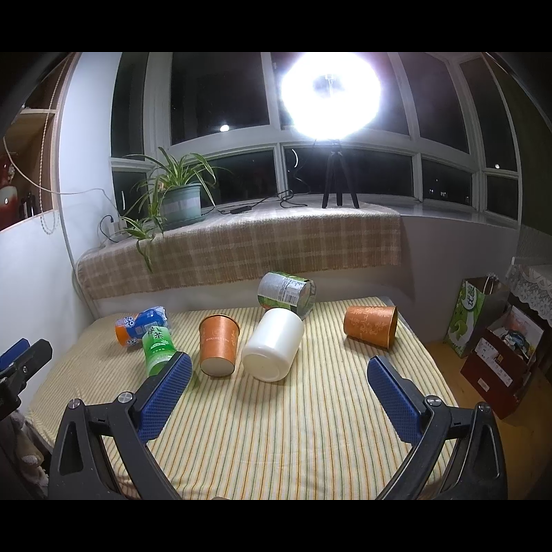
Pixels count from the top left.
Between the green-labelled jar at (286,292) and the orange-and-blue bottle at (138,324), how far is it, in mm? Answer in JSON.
{"estimate_mm": 311}
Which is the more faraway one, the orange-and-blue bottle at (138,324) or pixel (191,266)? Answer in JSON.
{"estimate": "pixel (191,266)"}
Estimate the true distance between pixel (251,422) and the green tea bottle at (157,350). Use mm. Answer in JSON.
{"estimate_mm": 172}
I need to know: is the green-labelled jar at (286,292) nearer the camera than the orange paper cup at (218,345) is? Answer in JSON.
{"estimate": false}
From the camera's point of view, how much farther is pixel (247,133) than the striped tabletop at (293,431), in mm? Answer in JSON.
{"estimate_mm": 700}
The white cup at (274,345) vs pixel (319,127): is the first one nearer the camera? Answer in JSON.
{"estimate": true}
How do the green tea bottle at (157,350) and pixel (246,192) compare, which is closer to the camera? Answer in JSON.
{"estimate": "green tea bottle at (157,350)"}
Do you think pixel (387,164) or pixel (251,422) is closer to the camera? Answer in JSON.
{"estimate": "pixel (251,422)"}
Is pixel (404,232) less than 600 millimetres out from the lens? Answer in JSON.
{"estimate": true}
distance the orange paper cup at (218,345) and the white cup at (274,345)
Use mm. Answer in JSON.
{"estimate_mm": 86}
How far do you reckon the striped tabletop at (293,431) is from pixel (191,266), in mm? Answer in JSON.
{"estimate_mm": 402}
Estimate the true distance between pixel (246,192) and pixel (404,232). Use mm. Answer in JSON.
{"estimate_mm": 938}
